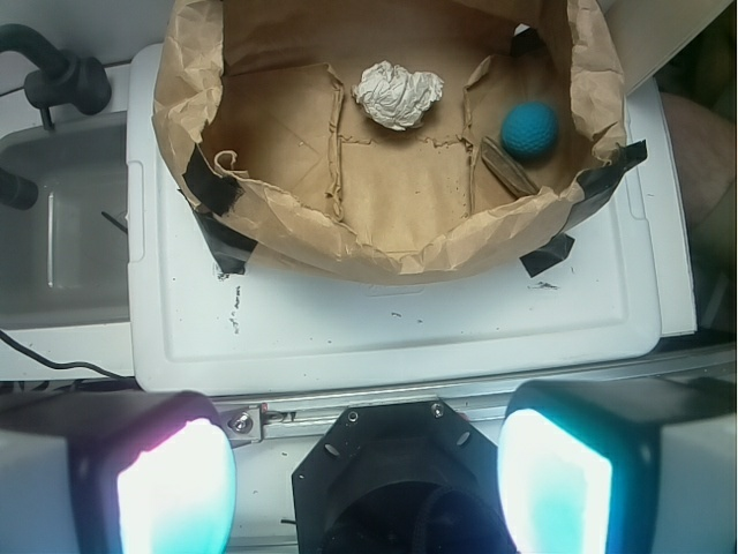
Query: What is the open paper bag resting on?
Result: A white plastic lid or tray
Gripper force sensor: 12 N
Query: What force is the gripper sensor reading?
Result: 12 N
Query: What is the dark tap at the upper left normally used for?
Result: It is normally used to turn a flow of water on and off.
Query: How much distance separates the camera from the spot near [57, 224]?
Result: About 16.4 inches.
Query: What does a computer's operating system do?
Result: It manages the computer's hardware and lets other programs run on it.
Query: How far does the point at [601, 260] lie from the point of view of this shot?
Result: About 11.8 inches.
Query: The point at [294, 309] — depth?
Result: About 11.8 inches.
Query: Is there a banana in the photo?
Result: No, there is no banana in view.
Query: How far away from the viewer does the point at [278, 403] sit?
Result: About 11.6 inches.
